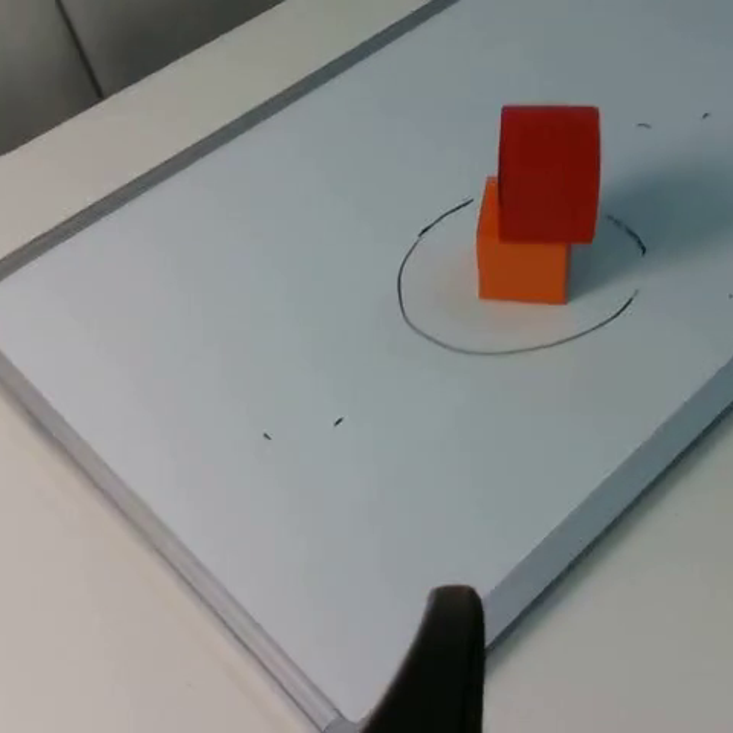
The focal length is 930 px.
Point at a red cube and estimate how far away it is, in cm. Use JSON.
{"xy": [548, 171], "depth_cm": 45.8}
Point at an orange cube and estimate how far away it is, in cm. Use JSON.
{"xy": [518, 271], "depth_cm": 51.0}
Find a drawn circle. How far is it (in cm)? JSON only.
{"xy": [440, 306], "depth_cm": 53.2}
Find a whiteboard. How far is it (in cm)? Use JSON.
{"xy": [326, 464], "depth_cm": 47.4}
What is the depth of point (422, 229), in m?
0.572
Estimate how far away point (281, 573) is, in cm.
43.9
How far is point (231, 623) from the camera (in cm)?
42.7
